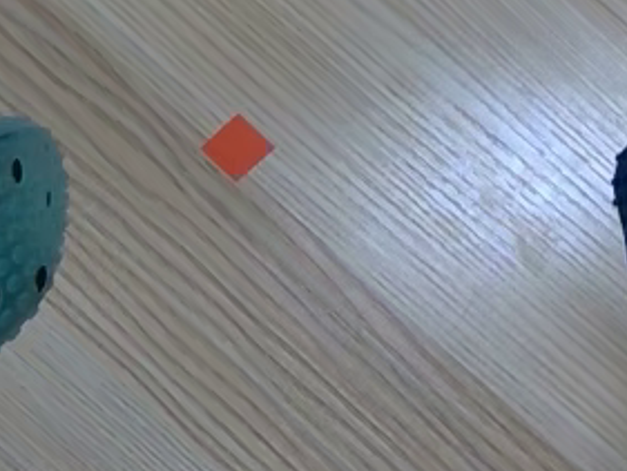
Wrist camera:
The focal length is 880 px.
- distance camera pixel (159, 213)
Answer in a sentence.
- Pixel (159, 213) lies at roughly 32.9 centimeters from the camera.
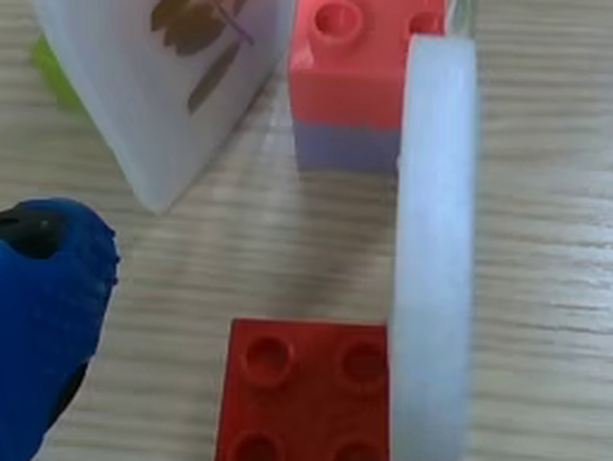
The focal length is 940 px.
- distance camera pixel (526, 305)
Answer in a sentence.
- Pixel (526, 305) lies at roughly 18.5 centimeters from the camera.
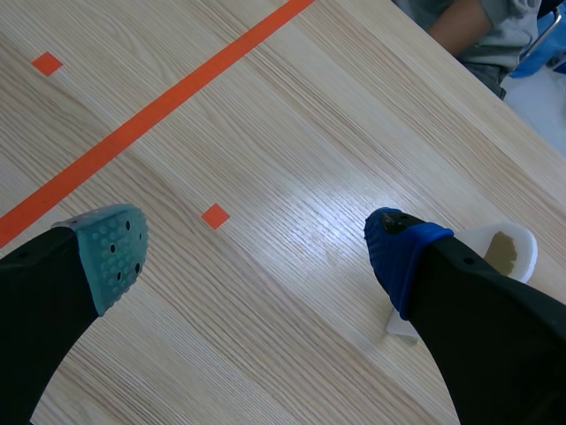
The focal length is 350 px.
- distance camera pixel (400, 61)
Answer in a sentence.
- Pixel (400, 61) lies at roughly 45.4 centimeters from the camera.
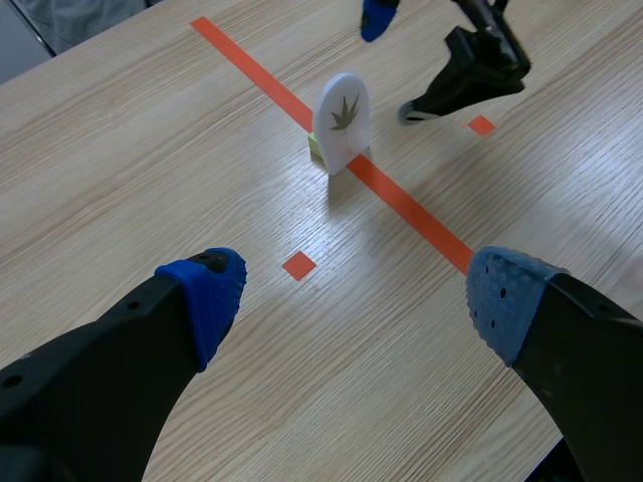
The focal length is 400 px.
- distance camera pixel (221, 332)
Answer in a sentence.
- Pixel (221, 332) lies at roughly 11.4 centimeters from the camera.
